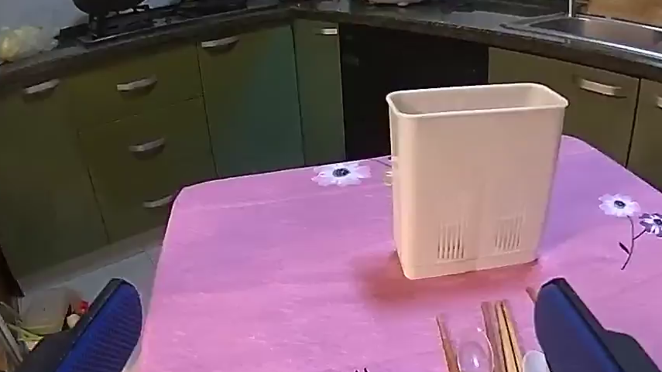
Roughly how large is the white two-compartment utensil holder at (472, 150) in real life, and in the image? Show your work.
True size ≈ 16.4 cm
Edges: (476, 85), (486, 269)
Size in pixels = √((486 − 476)² + (269 − 85)²) = 184 px
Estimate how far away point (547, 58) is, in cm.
99.5
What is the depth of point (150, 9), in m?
1.77
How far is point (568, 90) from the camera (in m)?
0.98
